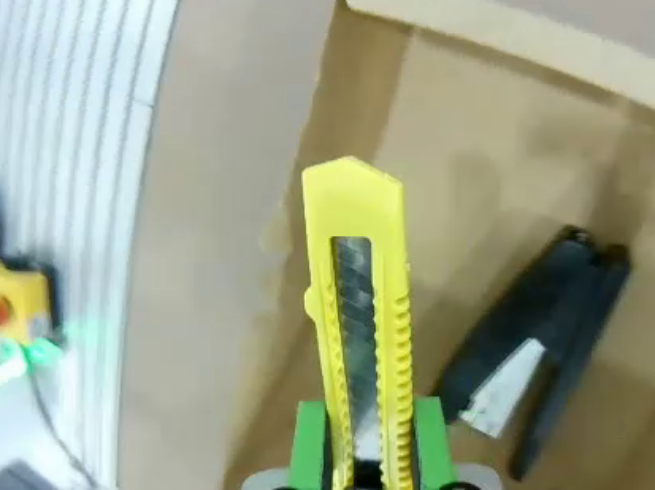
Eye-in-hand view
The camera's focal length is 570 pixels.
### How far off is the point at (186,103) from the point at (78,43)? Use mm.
~277 mm

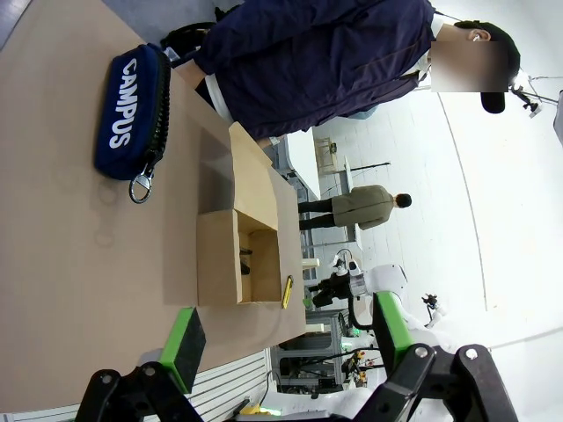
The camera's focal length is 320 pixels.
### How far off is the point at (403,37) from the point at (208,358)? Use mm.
~844 mm

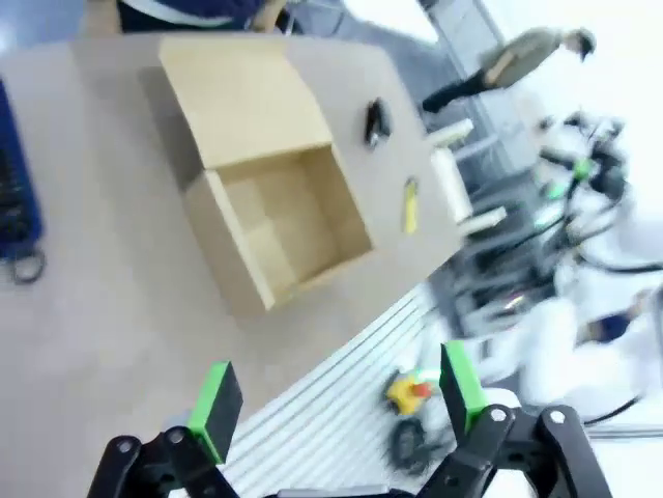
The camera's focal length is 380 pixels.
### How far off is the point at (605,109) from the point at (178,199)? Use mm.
~3995 mm

